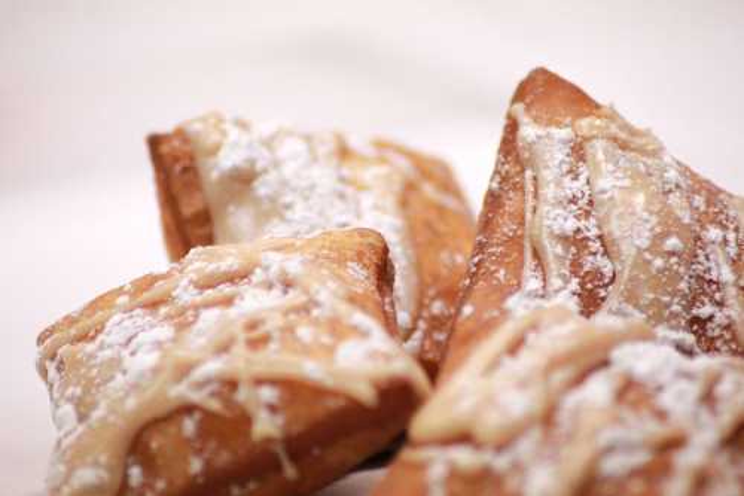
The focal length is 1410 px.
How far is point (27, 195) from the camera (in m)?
0.366
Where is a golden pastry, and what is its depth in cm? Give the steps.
Location: (316, 201)
Edge pixels: (149, 145), (465, 255)
Apparent span = sqrt((465 - 149)^2 + (255 - 145)^2) = 335 px
True span ≈ 6.8 cm
Distance from the camera = focal length * true span / apparent span = 1410 * 6.8 / 335 = 28.6 cm
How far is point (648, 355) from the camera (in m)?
0.204
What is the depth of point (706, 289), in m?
0.237
